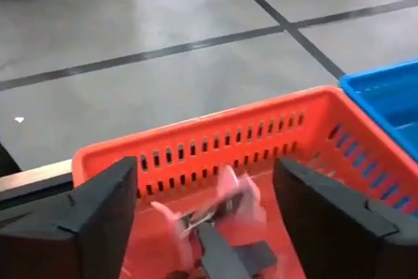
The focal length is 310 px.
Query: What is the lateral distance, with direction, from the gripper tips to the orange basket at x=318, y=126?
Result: right by 7.5 cm
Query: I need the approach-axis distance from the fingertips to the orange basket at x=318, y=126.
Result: 7.8 cm
